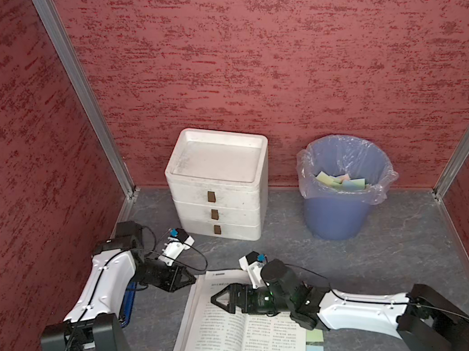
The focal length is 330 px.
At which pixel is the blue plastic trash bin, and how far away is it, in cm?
(341, 192), 84.6 cm
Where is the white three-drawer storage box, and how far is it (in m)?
(219, 187), 0.907 m
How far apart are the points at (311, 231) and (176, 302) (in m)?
0.478
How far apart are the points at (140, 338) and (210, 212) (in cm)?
39.7
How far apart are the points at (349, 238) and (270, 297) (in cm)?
46.2
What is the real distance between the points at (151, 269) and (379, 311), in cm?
48.1
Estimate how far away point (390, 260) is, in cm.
103.9
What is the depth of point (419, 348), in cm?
48.3
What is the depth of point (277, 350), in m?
0.854
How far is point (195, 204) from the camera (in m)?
0.975
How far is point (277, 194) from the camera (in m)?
1.219
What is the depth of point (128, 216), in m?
1.170
